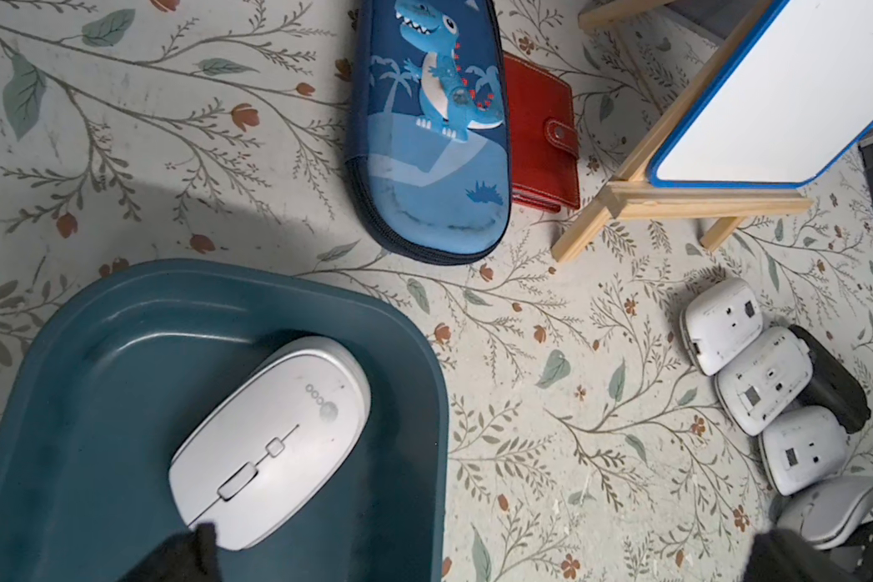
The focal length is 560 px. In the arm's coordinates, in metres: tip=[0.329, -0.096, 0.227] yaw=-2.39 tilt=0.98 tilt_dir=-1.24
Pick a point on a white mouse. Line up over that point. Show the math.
White mouse: at (272, 444)
Where the gripper would land: (253, 516)
Error right in the image ≈ 0.003 m
Error up in the image ≈ 0.028 m
Image right, in the arm's axes = (cos(yaw), sin(yaw)) = (cos(-2.39), sin(-2.39)) = (-0.731, -0.683)
Image up, in the arm's axes = (-sin(yaw), cos(yaw)) = (0.683, -0.731)
Move = error right · image right + error up · image up = 0.003 · (-0.731, -0.683) + 0.028 · (0.683, -0.731) = (0.017, -0.023) m
New position = tip + move = (0.329, -0.096) + (0.017, -0.023) = (0.346, -0.119) m
Length of the move = √(0.017² + (-0.023)²) = 0.029 m
Lined up before moving (within 0.02 m)? 0.029 ≥ 0.02, so no
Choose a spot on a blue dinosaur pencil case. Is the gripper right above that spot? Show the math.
Blue dinosaur pencil case: at (428, 122)
Where the gripper would land: (253, 516)
Error right in the image ≈ 0.071 m
Error up in the image ≈ 0.203 m
Image right, in the arm's axes = (cos(yaw), sin(yaw)) = (cos(-2.39), sin(-2.39)) = (-0.731, -0.683)
Image up, in the arm's axes = (-sin(yaw), cos(yaw)) = (0.683, -0.731)
Move = error right · image right + error up · image up = 0.071 · (-0.731, -0.683) + 0.203 · (0.683, -0.731) = (0.087, -0.197) m
New position = tip + move = (0.329, -0.096) + (0.087, -0.197) = (0.416, -0.293) m
Length of the move = √(0.087² + (-0.197)²) = 0.215 m
Lined up (within 0.02 m)? 0.215 ≥ 0.02, so no
